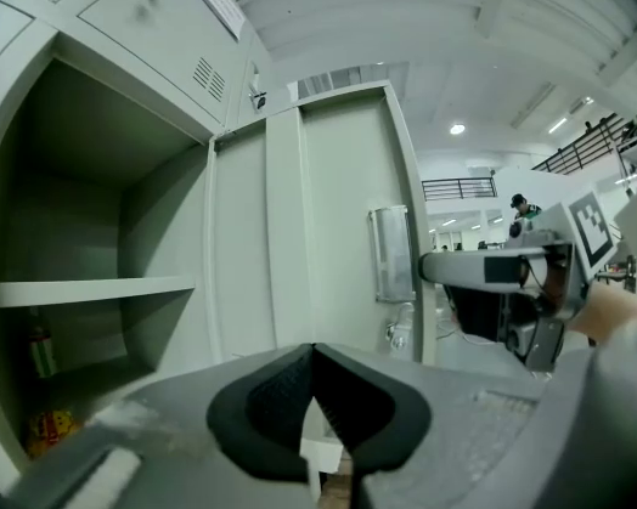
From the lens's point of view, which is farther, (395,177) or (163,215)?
(163,215)

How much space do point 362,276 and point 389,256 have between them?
0.029 m

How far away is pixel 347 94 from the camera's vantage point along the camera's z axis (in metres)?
0.166

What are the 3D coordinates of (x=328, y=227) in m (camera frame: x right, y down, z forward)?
(0.010, -0.025, 0.172)

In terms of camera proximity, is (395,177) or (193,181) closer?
(395,177)

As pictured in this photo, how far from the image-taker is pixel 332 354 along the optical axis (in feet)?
0.308

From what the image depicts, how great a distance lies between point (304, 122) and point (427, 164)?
651.6 cm

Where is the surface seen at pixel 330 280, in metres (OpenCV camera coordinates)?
(0.011, 0.024, 0.169)

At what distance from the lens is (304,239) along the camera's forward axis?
16.6 centimetres

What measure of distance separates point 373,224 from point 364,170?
0.183 ft

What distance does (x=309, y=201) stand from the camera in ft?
0.575

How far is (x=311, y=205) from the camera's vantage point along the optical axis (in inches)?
6.94

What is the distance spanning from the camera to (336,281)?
16.8 cm

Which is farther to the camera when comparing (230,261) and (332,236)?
(230,261)

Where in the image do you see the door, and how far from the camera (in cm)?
(338, 226), 17.1 cm

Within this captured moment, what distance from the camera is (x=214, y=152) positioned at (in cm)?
22.1

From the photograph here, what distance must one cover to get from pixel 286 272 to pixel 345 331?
78 mm

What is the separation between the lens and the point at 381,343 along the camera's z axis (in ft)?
0.516

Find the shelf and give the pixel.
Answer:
(84,290)
